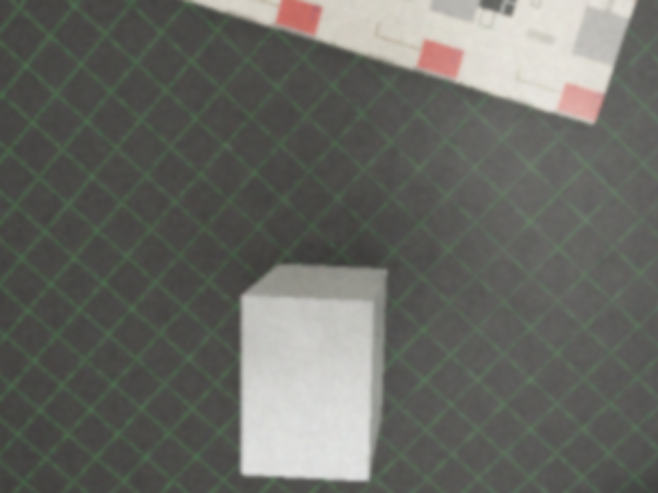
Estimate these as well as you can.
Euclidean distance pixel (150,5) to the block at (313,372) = 6 in
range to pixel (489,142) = 11 in
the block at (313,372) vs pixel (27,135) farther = pixel (27,135)
